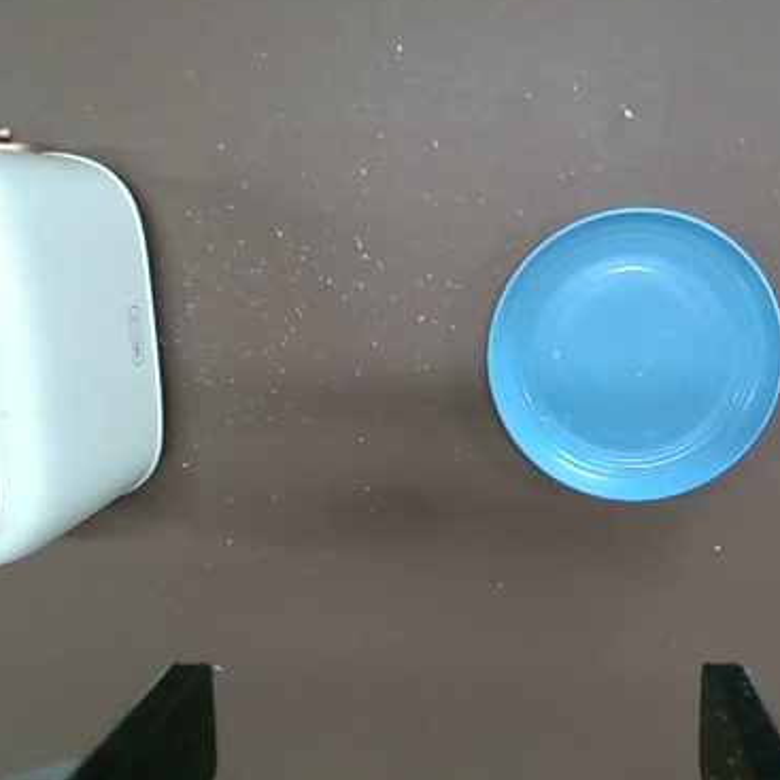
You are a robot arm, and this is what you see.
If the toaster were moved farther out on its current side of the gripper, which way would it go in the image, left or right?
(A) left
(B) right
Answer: A
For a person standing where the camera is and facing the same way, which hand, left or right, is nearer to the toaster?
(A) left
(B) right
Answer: A
